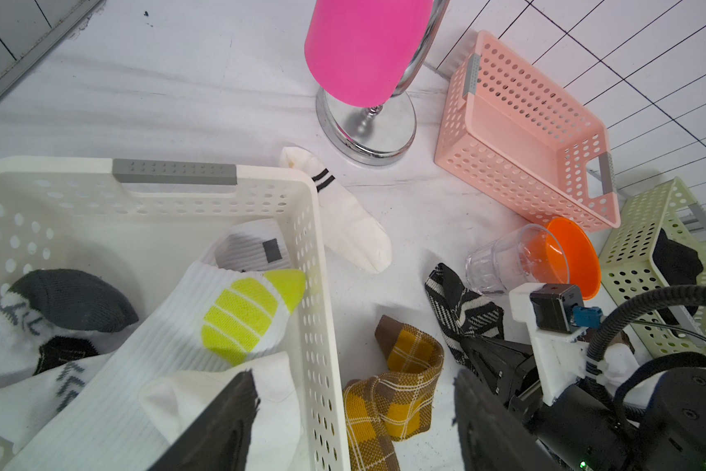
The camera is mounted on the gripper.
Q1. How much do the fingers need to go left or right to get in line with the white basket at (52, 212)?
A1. left: 21.9 centimeters

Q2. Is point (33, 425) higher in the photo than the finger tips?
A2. no

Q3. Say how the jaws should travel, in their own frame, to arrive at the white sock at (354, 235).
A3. right: 1.2 centimeters, down: 6.5 centimeters, forward: 21.6 centimeters

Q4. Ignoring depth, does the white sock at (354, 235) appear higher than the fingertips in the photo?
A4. yes

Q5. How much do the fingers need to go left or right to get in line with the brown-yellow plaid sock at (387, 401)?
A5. right: 3.6 centimeters

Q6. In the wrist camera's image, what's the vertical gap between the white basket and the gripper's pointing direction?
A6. up: 0.2 centimeters

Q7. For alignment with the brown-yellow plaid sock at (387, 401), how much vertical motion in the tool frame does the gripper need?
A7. down: 14.5 centimeters

